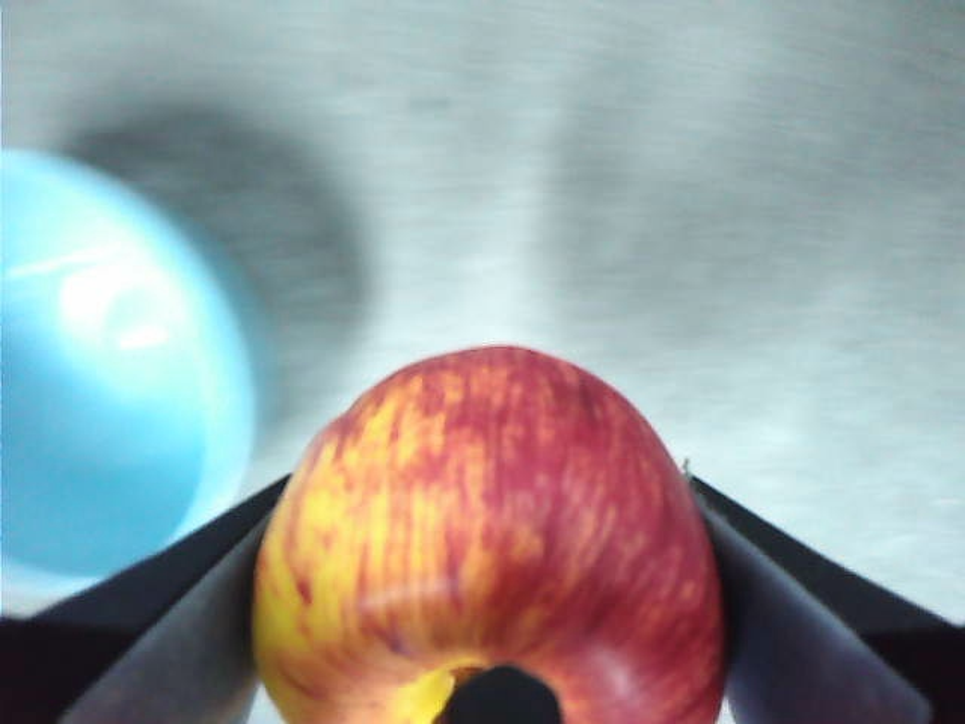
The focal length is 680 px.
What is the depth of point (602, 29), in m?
0.194
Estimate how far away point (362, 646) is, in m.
0.080
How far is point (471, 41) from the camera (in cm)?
19.9
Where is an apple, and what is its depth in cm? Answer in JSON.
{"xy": [490, 513], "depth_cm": 8.1}
